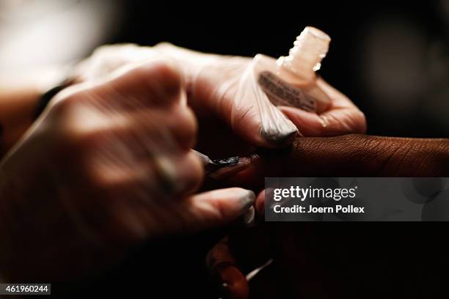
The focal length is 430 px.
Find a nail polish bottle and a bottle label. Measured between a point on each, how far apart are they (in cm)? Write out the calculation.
Nail polish bottle: at (296, 73), depth ≈ 18.5 cm
Bottle label: at (285, 92), depth ≈ 18.4 cm
Difference in the image plane ≈ 1.0 cm
Depth difference = 18.5 - 18.4 = 0.1 cm
Total distance = √(difference in the image plane² + depth difference²) = √(1.0² + 0.1²) = 1.0 cm
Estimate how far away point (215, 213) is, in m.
0.142
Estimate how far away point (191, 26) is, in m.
0.254
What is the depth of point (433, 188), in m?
0.159
